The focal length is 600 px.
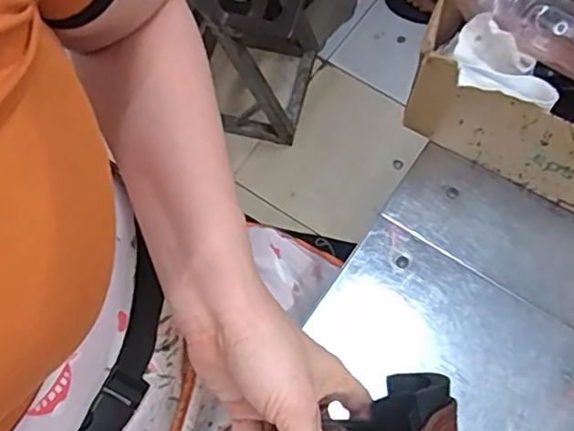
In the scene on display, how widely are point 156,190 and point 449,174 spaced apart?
0.319 meters

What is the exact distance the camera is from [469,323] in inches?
19.81

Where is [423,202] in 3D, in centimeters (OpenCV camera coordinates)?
(12.1, -1.0, 54.1)

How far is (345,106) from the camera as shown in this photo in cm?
140.8

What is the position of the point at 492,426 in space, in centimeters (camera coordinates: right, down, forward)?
(16.1, 16.7, 46.5)

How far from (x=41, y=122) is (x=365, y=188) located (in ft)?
4.006

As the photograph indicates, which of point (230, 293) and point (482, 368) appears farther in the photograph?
point (482, 368)

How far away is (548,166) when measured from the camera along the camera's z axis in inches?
19.72

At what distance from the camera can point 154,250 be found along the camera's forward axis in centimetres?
32.0

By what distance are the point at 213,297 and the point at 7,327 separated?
0.113 meters

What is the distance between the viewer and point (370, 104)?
1.399m

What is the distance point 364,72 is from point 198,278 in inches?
51.88

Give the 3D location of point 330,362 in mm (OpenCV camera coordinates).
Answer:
(23, 78, 315)

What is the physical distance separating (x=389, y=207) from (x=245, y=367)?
288 mm

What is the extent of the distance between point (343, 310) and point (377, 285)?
3.8cm

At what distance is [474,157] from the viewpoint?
0.550 metres

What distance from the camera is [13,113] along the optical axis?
0.633ft

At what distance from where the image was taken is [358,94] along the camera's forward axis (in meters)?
1.413

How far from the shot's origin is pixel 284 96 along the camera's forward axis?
145.8 cm
